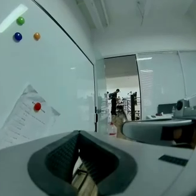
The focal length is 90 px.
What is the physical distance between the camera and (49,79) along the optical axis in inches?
13.74

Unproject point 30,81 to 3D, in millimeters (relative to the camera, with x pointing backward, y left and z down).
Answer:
(-252, 231, -52)

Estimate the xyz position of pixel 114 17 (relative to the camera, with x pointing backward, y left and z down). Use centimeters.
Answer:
(-203.6, -58.7, -227.0)

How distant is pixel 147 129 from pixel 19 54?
36.8 centimetres

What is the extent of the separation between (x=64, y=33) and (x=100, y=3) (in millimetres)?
2136

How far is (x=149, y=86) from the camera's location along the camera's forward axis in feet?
6.881

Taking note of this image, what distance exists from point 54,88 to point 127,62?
7.555 ft

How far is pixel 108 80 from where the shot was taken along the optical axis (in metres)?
2.448

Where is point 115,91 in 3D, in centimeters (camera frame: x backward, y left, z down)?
(-243.1, -47.8, -16.9)

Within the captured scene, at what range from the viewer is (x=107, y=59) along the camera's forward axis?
2370 mm

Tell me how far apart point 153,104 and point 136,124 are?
7.721ft

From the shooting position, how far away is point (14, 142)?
187mm

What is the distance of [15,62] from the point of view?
7.29 inches

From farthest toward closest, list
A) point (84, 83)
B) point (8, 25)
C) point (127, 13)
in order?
point (127, 13), point (84, 83), point (8, 25)

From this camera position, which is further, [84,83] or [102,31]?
[102,31]

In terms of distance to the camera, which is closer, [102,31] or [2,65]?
[2,65]

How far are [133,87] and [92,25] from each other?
2134 mm

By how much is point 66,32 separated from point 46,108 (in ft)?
1.675

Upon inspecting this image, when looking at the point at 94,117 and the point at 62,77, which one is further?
the point at 94,117

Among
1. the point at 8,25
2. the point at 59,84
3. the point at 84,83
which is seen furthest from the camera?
the point at 84,83

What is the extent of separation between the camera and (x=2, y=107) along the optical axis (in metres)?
0.156

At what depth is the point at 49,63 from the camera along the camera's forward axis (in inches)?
13.64

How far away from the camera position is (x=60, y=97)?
434 millimetres
